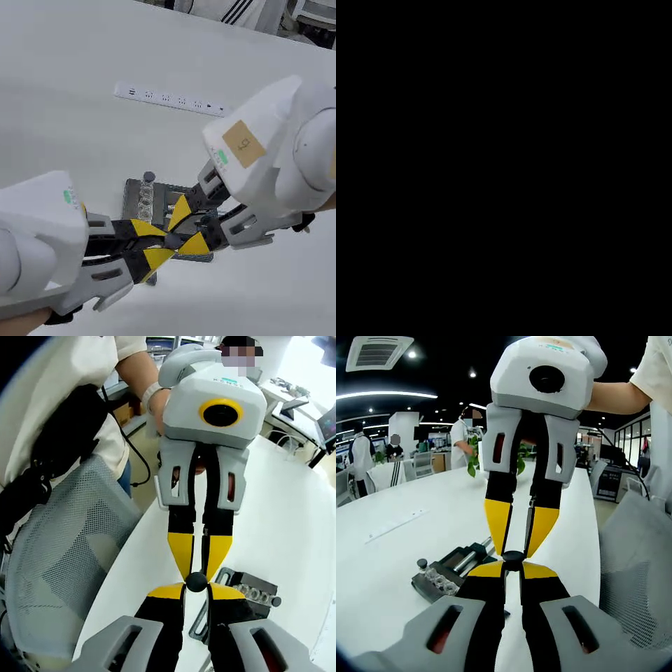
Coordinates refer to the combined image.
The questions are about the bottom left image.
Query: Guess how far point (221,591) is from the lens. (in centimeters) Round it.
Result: Looks like 9 centimeters.
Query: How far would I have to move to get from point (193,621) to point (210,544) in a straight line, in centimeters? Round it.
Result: Somewhere around 19 centimeters.
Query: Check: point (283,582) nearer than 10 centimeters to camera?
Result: No.
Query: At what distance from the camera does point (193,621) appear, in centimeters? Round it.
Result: Approximately 20 centimeters.
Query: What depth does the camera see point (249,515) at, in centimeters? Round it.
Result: The depth is 30 centimeters.
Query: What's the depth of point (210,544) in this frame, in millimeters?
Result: About 117 millimeters.
